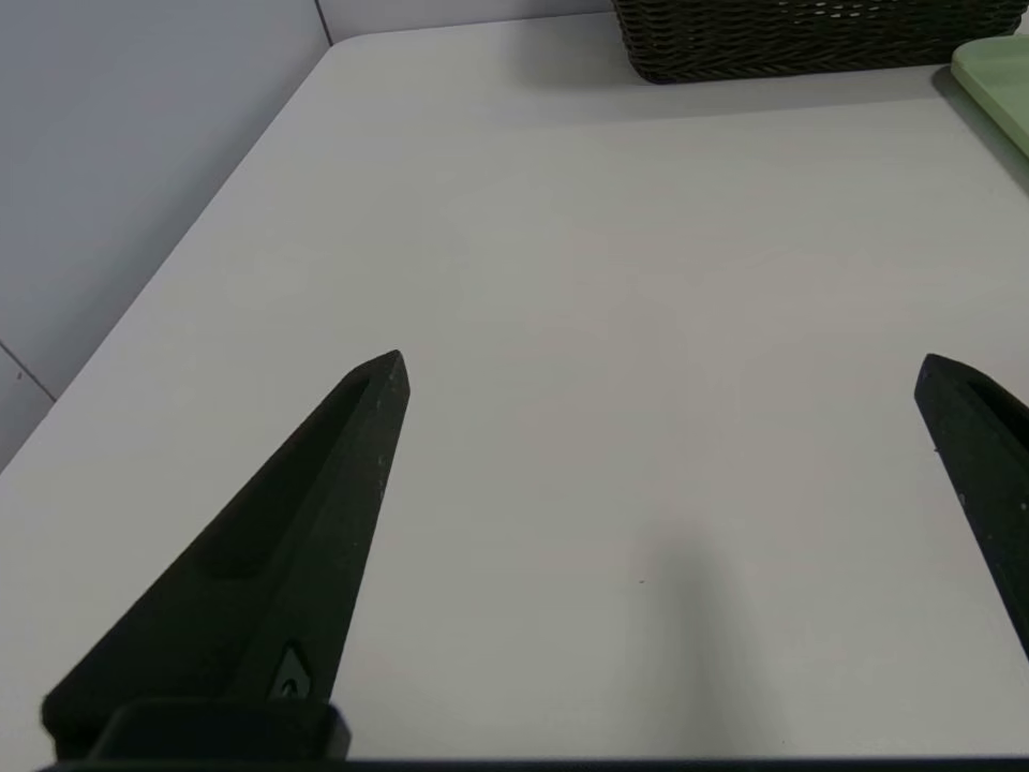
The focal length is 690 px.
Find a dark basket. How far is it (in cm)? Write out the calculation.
Position in the image: (696, 39)
Opposite edges: (624, 41), (967, 41)
Size in pixels = 967 − 624 = 343 px
Real size ≈ 21.1 cm
Distance = focal length × real size ÷ size in pixels = 690 × 21.1 ÷ 343 = 42.4 cm
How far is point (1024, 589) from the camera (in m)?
0.091
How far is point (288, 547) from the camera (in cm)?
7.7
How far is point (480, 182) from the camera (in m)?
0.375
